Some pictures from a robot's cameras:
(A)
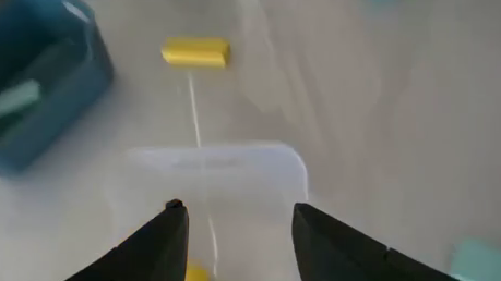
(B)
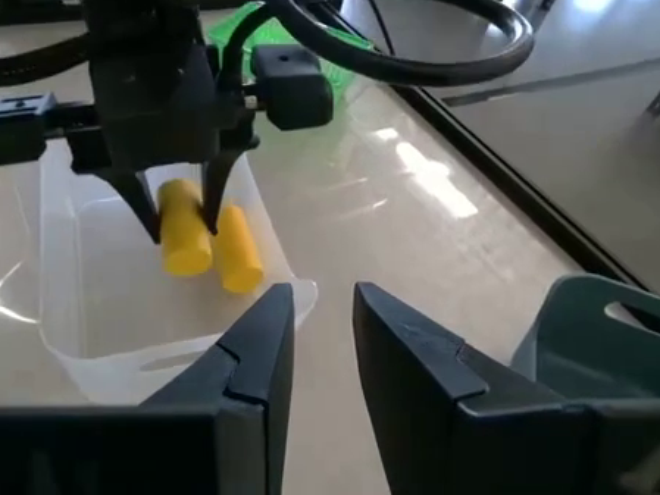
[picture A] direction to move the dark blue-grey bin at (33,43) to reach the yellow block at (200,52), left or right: right
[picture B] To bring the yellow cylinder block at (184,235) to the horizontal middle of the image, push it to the right.
